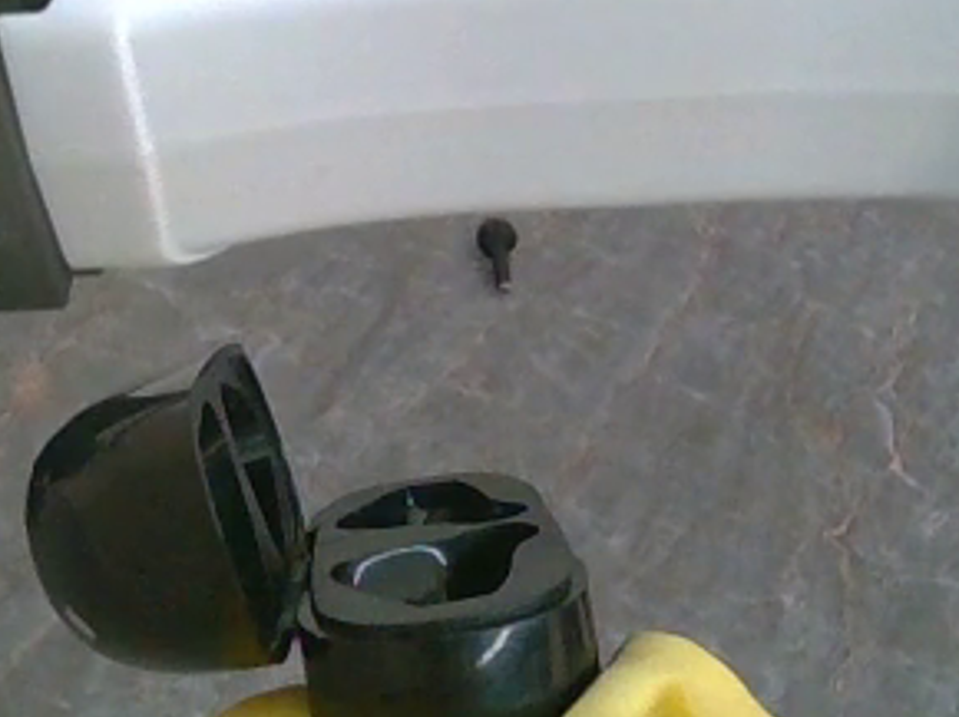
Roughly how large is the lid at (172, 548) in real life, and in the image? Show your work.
Actual span ≈ 2.0 cm
Edge pixels: (121, 395), (212, 667)
Span in the image = sqrt((212 - 121)^2 + (667 - 395)^2) = 287 px
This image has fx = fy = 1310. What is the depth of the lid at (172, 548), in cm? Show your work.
Depth = focal length * actual span / span in the image = 1310 * 2.0 / 287 = 9.1 cm
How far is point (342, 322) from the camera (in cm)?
47.5
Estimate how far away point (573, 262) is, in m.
0.522
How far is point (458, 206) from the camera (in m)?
0.202
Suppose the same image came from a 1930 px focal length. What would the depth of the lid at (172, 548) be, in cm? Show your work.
Depth = focal length * actual span / span in the image = 1930 * 2.0 / 287 = 13.4 cm
